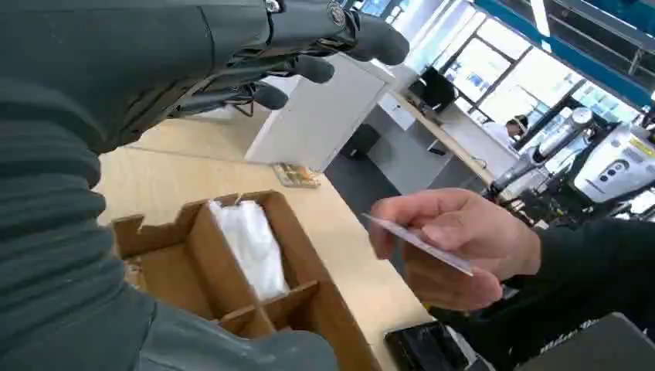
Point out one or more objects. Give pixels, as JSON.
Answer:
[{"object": "white packet", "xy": [246, 246]}, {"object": "card", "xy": [417, 244]}]

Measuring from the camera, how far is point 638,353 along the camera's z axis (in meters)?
0.270
